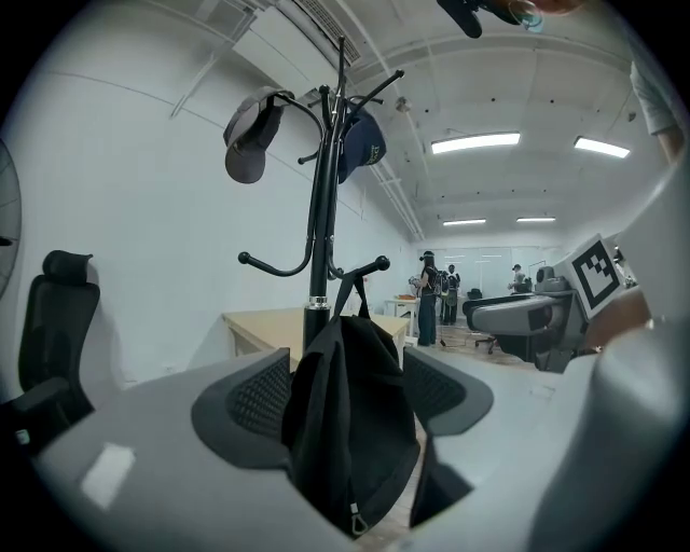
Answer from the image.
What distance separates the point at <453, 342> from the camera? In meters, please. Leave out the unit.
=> 2.48
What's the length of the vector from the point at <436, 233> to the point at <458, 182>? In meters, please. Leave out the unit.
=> 2.01
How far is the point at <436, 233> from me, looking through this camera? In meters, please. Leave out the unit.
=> 5.16
